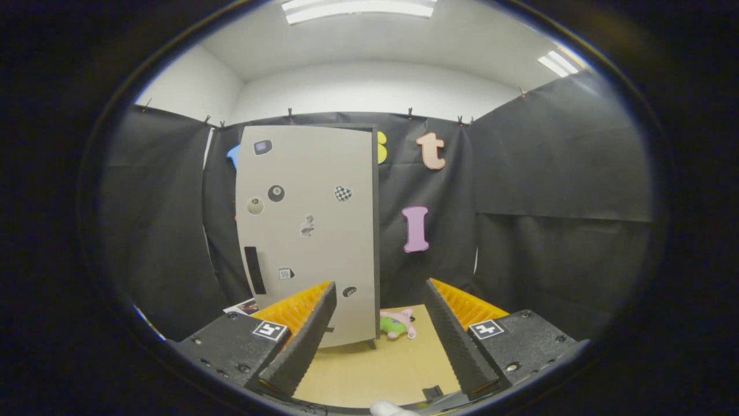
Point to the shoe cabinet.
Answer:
(309, 231)

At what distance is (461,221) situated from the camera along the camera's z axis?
1144 millimetres

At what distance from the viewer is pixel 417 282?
1126 mm

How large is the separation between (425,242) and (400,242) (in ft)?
0.533

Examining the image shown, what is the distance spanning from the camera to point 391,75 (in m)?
1.142

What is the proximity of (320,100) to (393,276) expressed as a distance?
1.486 metres

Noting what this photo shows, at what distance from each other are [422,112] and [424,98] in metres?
0.178

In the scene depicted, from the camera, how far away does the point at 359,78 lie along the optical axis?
3.672 feet

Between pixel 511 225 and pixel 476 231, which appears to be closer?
pixel 511 225

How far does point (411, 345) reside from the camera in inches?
23.71

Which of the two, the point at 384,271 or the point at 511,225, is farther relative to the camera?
the point at 384,271

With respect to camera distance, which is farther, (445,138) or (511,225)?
(445,138)

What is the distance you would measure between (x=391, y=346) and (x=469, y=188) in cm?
117.1

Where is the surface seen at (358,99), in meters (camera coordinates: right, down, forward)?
(-0.121, -0.924, 1.114)

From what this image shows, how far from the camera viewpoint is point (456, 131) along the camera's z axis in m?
1.156

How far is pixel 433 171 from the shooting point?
3.758 feet

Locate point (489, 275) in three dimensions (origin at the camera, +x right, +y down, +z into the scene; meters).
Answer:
(0.753, 0.488, 0.975)

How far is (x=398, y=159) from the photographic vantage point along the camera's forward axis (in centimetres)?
112.5
